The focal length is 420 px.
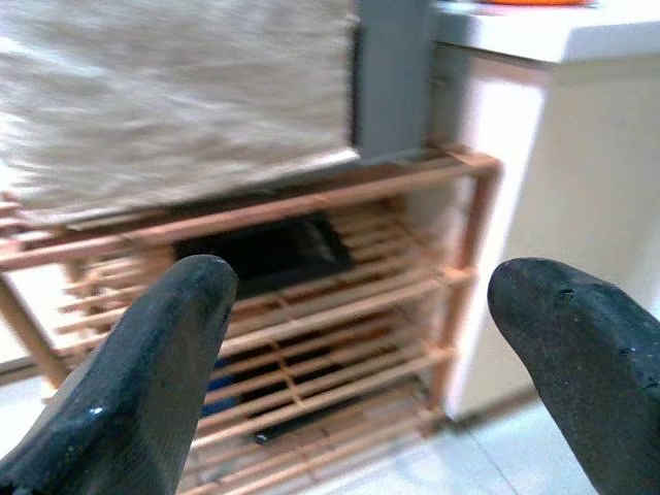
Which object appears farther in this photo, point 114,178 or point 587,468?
point 114,178

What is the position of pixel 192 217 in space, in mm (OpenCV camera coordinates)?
(-142, -25, 433)

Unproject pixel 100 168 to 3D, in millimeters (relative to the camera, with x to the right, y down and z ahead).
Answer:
(-207, -66, 377)

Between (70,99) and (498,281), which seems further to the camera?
(70,99)

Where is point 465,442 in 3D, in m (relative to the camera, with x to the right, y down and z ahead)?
(0.290, 0.426, 0.873)

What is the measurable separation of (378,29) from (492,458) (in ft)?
2.747

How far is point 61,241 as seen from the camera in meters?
0.398

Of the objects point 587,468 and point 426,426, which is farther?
point 426,426

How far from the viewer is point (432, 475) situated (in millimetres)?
826

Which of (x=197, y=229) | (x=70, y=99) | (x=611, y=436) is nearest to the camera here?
(x=611, y=436)

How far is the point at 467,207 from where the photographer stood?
24.12 inches

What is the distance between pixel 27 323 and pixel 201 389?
447 mm

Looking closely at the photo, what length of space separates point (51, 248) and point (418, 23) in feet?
1.389

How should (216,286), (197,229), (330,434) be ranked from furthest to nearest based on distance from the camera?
(330,434), (197,229), (216,286)

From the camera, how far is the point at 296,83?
1.312ft

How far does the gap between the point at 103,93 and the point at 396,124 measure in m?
0.294

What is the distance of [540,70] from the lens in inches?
18.69

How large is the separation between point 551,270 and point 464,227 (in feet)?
1.879

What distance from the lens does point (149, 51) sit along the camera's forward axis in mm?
345

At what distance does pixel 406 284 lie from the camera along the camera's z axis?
68.1cm

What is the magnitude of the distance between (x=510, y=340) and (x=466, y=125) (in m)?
0.541

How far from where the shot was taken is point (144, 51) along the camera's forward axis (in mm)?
344

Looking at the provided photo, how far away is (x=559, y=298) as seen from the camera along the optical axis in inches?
3.00
